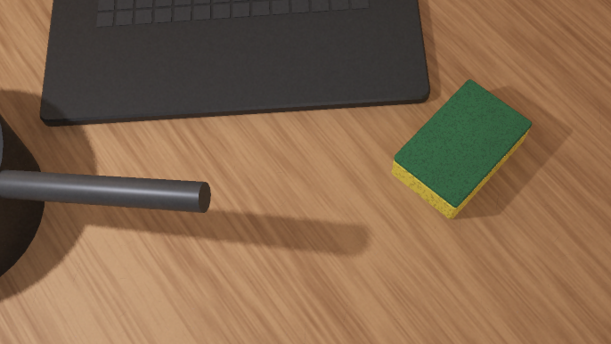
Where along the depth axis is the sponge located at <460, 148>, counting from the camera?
59.7 centimetres

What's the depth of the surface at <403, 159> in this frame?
59.4 centimetres

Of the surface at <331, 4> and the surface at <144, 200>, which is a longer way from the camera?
the surface at <331, 4>

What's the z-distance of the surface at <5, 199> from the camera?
55.1 centimetres

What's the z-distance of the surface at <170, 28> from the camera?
68.5 centimetres

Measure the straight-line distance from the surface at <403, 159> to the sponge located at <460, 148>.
4.7 centimetres

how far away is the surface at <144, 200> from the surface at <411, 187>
23.4 centimetres

